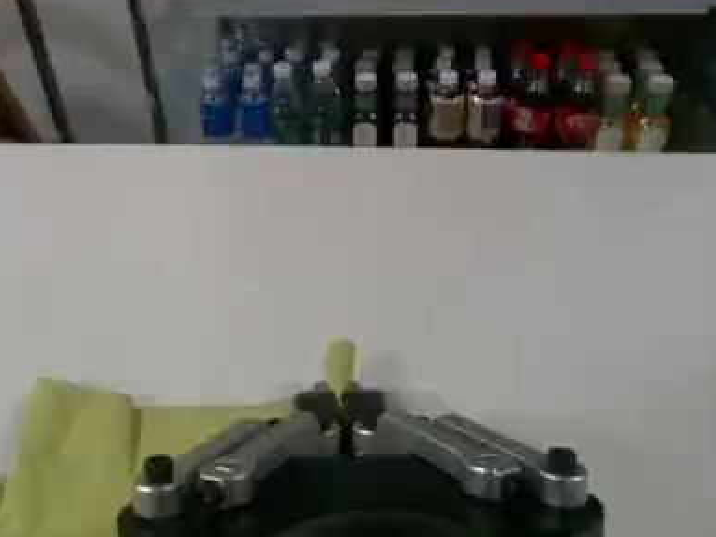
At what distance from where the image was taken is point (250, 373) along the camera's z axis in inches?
9.16

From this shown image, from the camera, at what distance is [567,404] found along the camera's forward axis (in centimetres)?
21.9

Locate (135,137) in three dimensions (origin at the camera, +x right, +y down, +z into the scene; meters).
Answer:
(-0.694, -0.405, 1.872)

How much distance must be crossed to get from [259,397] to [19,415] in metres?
0.09

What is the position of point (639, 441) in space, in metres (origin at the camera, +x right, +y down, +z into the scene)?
(0.093, 0.057, 0.206)

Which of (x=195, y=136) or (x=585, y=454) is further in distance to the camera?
(x=195, y=136)

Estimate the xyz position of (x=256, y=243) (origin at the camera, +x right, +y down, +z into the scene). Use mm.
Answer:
(-51, -12, 303)

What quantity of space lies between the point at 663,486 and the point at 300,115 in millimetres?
1025

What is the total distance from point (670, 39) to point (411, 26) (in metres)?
0.48

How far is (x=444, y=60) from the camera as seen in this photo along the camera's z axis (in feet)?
3.78

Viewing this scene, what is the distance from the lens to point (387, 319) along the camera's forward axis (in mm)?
256

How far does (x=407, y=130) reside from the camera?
1142mm

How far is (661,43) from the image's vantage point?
1.17m

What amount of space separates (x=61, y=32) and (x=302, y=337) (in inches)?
70.92

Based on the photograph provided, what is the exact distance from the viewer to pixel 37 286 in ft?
0.92

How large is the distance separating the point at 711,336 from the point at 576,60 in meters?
0.93

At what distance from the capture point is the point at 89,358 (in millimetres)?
240

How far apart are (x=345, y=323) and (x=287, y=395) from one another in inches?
1.72

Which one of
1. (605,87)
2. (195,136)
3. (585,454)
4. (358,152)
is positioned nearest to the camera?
(585,454)

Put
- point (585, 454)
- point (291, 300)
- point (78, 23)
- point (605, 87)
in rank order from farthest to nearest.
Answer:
1. point (78, 23)
2. point (605, 87)
3. point (291, 300)
4. point (585, 454)

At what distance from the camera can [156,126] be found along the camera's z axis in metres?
1.09

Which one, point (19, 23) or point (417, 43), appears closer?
point (417, 43)

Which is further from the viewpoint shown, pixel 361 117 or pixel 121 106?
pixel 121 106
